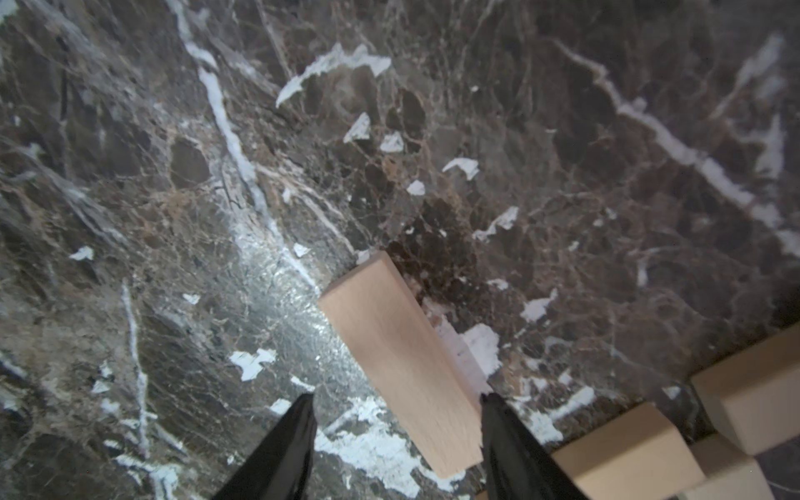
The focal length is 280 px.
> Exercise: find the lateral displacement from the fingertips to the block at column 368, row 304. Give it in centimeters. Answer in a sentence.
The lateral offset of the block at column 368, row 304 from the gripper fingertips is 1.1 cm to the left.
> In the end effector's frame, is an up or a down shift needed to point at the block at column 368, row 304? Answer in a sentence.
To aim directly at the block at column 368, row 304, the end effector must shift, in its own frame, up.
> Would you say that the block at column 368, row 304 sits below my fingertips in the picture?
No.
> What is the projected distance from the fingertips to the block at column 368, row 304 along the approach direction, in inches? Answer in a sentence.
The axial distance from the jaws to the block at column 368, row 304 is 0.8 in.
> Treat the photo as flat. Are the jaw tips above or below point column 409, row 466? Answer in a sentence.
The jaw tips appear above point column 409, row 466 in the photo.
